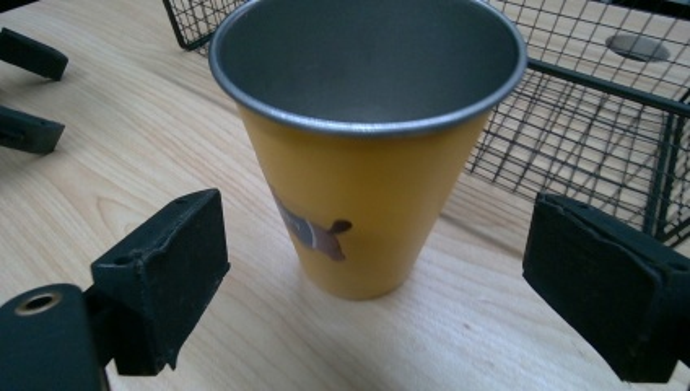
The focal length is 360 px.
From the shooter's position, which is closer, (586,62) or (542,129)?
(542,129)

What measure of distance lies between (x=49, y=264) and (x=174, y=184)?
73 millimetres

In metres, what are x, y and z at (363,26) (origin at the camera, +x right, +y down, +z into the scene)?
(0.007, -0.063, 0.132)

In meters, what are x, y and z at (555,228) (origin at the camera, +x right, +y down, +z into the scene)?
(0.046, 0.007, 0.077)

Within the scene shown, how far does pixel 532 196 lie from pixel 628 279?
6.16 inches

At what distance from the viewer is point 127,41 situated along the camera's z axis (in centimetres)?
32.9

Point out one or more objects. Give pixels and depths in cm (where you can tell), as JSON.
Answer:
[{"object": "basket", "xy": [588, 132]}, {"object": "yellow cup", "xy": [366, 186], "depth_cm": 9.0}]

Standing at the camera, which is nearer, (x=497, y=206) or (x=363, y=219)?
(x=363, y=219)

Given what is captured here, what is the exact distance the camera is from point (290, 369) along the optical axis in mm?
149

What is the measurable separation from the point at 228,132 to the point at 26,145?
120 millimetres

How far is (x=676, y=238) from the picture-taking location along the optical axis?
7.24 inches

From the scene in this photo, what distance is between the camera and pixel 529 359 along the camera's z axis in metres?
0.150

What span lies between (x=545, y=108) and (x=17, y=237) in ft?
1.124

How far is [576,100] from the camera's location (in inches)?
10.33

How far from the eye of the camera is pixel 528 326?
0.519 ft

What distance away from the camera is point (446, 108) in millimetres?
131

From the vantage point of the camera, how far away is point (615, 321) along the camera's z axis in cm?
6.5

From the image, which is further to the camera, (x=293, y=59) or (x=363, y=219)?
(x=293, y=59)
